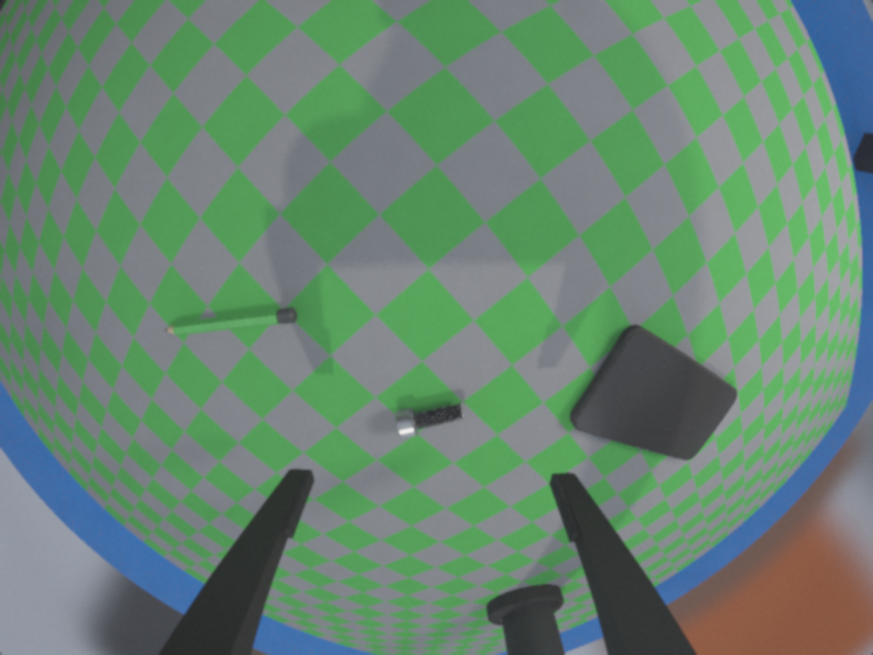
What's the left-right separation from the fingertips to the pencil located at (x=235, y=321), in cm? Around 9.8 centimetres to the left.
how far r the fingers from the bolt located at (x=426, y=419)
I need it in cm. 4.2 centimetres in a straight line.
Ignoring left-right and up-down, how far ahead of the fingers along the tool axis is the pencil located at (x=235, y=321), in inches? It's 1.5 inches.
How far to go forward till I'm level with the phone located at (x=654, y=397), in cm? Close to 5.0 centimetres.
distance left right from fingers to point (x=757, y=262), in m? 0.223 metres to the right.
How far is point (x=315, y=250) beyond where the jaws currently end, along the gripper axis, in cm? About 4.7 centimetres, forward only.
